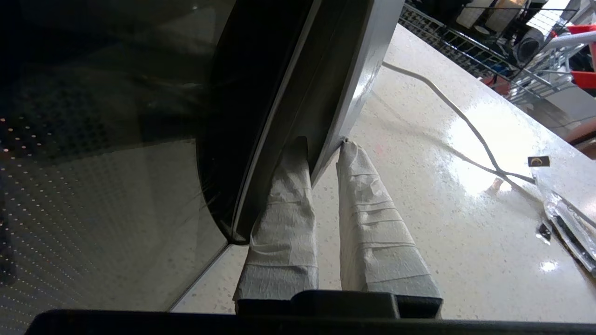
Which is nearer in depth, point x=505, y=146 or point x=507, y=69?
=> It looks like point x=505, y=146 is nearer.
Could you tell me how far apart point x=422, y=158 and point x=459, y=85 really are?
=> Roughly 20.7 centimeters.
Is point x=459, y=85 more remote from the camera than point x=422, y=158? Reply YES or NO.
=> YES
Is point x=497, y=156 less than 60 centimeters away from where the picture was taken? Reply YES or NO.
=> YES
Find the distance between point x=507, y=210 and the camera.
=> Maybe 41.8 centimeters.
